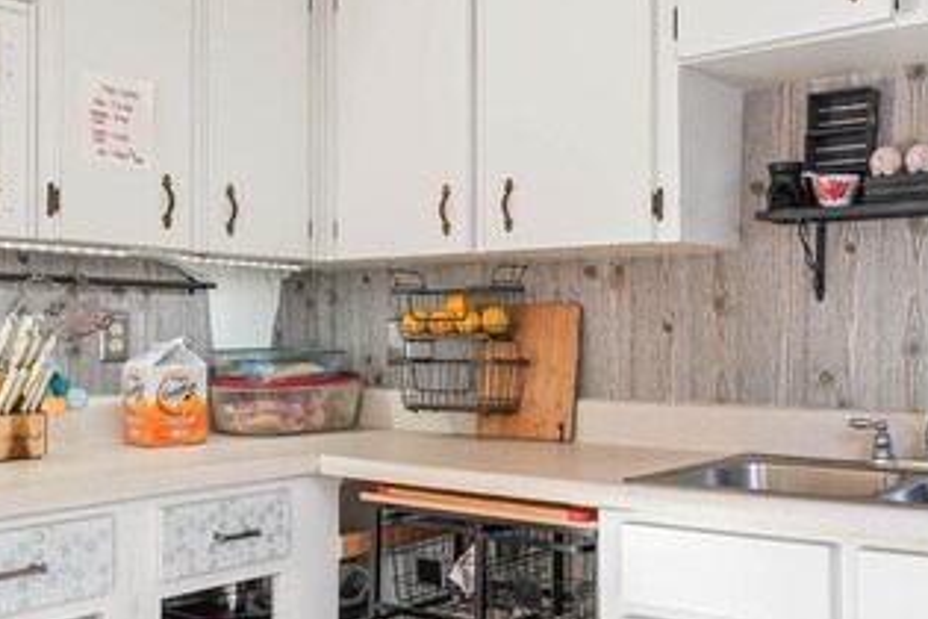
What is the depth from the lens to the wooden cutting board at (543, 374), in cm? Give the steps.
Edge pixels: (529, 302), (529, 440)
True size parallel to the image plane ≈ 35.7 cm
Size in the image = 440 − 302 = 138 px
Focal length ≈ 1080 px
Distance = focal length × true size ÷ size in the image = 1080 × 35.7 ÷ 138 = 279.4 cm
